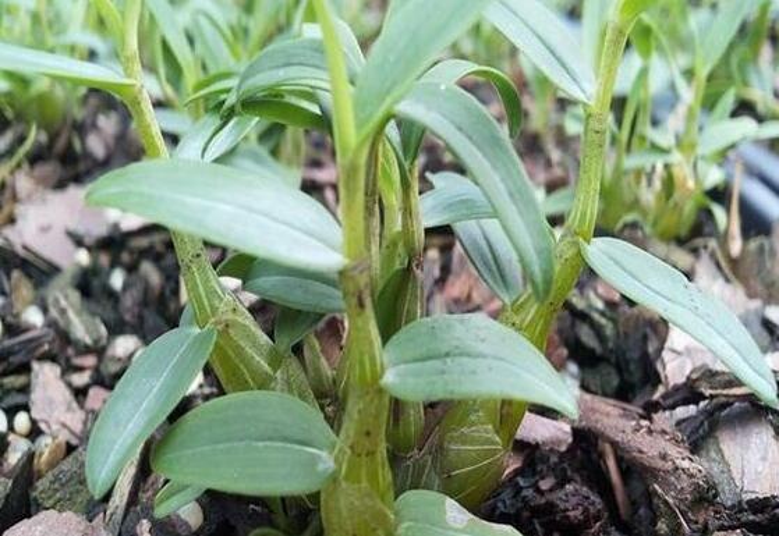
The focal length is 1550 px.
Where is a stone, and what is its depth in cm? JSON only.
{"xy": [48, 454], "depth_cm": 31.4}
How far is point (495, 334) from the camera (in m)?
0.24
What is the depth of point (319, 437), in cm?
24.9
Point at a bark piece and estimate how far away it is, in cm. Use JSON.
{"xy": [64, 486], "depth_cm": 30.4}
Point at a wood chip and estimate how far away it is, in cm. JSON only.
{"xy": [545, 433], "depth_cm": 30.0}
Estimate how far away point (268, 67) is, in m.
0.26
